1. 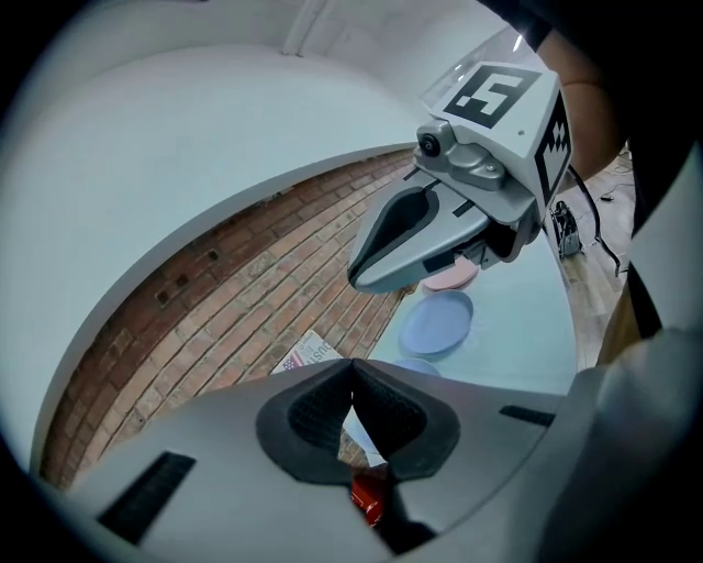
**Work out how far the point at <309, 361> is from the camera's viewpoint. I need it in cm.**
45.2

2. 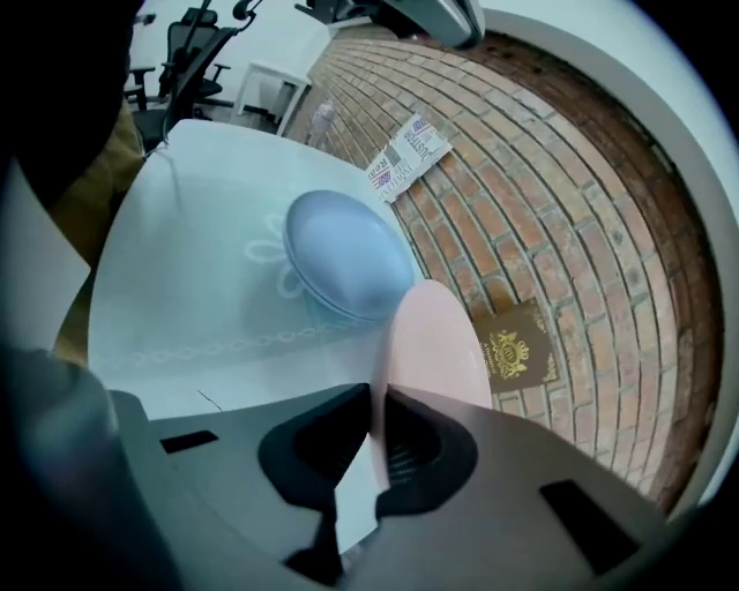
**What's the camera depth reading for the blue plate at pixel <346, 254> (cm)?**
30.2

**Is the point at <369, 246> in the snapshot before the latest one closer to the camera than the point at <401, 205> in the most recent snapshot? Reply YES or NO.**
YES

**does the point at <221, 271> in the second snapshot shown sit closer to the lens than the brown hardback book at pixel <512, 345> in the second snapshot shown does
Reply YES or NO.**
YES

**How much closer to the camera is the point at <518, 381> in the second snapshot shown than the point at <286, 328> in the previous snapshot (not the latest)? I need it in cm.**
22.4

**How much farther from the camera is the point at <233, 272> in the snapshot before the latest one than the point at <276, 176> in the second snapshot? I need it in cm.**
16.7

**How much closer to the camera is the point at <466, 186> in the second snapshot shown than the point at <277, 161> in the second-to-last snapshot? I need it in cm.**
7.9

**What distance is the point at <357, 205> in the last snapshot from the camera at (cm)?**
32.8

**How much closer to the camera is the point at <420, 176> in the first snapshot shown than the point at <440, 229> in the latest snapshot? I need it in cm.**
31.7

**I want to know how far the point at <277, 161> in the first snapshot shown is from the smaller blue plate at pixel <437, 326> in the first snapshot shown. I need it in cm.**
73.5

